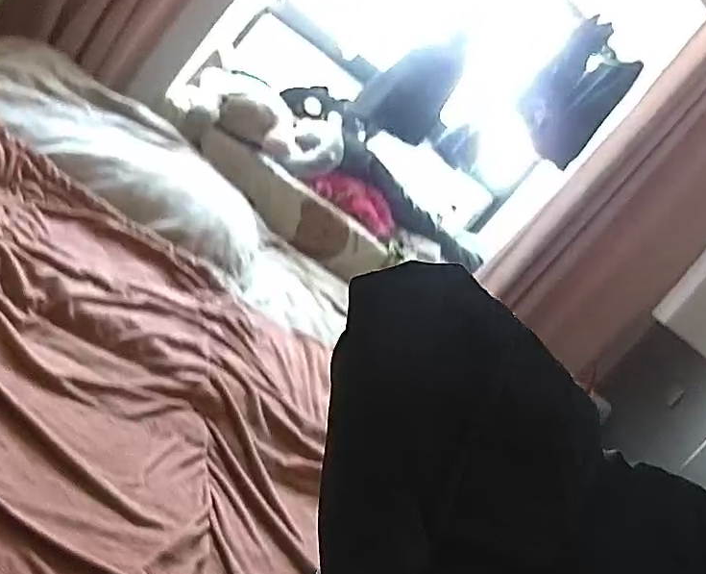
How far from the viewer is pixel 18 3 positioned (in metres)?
1.355

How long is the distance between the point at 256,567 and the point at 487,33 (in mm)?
2167

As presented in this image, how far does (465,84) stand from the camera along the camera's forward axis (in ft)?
7.473

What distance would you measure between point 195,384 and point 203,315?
0.727 feet

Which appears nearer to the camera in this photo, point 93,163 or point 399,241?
point 93,163

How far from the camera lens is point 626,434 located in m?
2.001

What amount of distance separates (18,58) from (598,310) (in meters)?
1.972

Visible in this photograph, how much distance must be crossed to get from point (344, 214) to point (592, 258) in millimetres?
852

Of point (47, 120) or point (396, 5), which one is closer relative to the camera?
point (47, 120)

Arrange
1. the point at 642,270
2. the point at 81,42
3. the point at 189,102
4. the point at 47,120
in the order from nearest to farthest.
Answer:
the point at 47,120, the point at 81,42, the point at 189,102, the point at 642,270

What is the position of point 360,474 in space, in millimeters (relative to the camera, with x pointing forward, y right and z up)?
(113, 1, -37)

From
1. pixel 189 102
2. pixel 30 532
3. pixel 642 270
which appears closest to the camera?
pixel 30 532

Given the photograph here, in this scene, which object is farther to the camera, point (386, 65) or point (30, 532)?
point (386, 65)

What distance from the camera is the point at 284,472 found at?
74.8cm

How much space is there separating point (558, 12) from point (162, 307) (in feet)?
6.804

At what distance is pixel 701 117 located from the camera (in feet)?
5.949

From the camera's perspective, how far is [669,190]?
1907mm

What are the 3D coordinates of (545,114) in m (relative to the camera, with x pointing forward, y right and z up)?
(2.181, 0.730, 0.702)

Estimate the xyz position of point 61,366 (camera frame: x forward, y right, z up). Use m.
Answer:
(0.621, -0.334, -0.077)

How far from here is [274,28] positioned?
2.371 metres

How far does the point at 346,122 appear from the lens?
2.275 m

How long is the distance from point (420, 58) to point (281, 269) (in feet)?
3.494

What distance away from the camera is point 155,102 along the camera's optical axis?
1.645 metres
